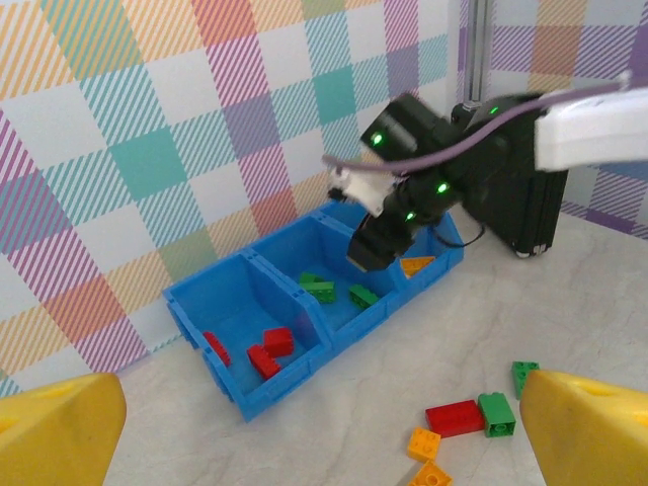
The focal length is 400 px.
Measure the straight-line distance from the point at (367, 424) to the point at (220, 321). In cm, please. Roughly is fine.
Roughly 32 centimeters.

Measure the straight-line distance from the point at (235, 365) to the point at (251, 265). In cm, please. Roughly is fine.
Roughly 16 centimeters.

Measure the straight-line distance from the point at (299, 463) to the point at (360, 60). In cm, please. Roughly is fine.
Roughly 67 centimeters.

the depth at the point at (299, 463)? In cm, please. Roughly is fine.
Roughly 49 centimeters.

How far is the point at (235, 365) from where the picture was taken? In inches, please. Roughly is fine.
Roughly 25 inches.

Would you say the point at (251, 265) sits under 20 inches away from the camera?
No.

